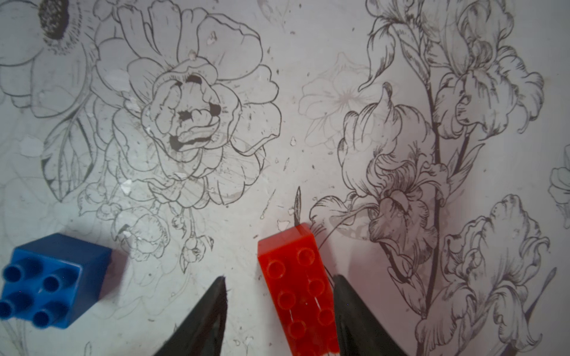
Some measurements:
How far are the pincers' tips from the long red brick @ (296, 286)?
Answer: Around 1.4 cm, I'd say.
